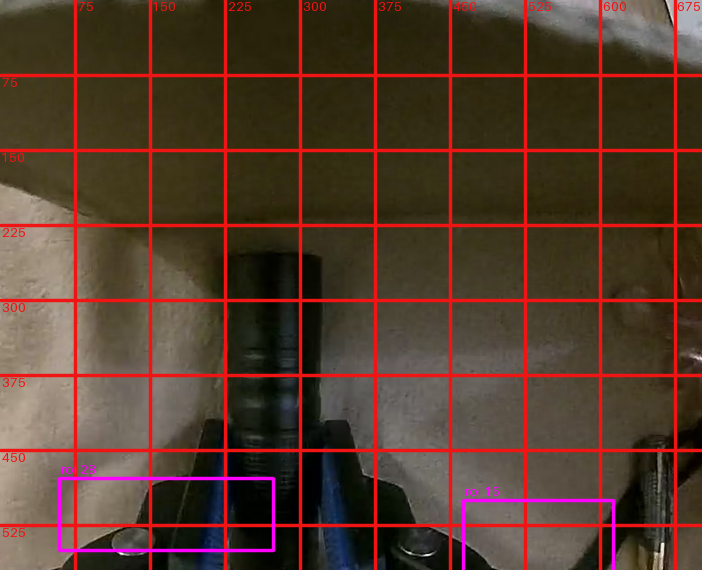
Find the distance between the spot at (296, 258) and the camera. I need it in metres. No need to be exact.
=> 0.11 metres.
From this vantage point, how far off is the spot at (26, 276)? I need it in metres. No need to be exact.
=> 0.10 metres.
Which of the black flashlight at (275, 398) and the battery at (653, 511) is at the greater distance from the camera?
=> The battery.
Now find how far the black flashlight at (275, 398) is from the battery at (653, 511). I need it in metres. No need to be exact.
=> 0.11 metres.
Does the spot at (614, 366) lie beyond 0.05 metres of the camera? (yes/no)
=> Yes.
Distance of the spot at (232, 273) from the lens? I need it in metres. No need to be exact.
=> 0.11 metres.
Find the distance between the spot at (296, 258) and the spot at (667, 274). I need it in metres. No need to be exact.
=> 0.10 metres.
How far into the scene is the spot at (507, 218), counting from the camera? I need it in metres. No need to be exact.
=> 0.12 metres.
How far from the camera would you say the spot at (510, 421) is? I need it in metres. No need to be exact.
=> 0.12 metres.
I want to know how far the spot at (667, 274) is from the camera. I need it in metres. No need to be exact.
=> 0.13 metres.
